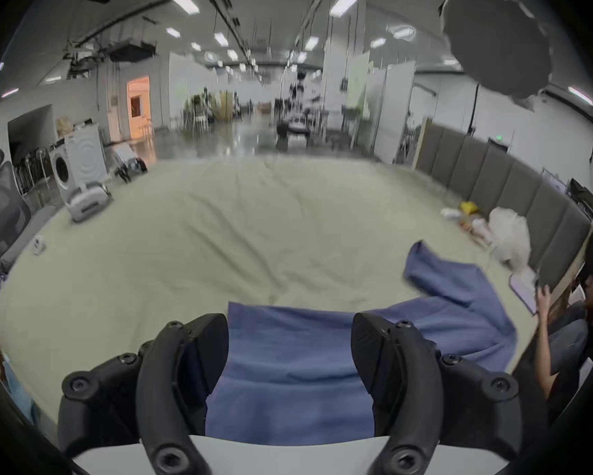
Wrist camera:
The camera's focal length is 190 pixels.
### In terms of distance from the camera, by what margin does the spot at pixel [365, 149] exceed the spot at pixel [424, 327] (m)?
Around 3.287 metres

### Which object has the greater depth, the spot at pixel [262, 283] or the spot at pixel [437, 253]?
The spot at pixel [437, 253]

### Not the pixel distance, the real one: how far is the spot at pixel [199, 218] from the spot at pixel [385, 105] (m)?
Around 3.503 metres

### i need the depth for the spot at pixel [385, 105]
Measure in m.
Around 2.541 metres

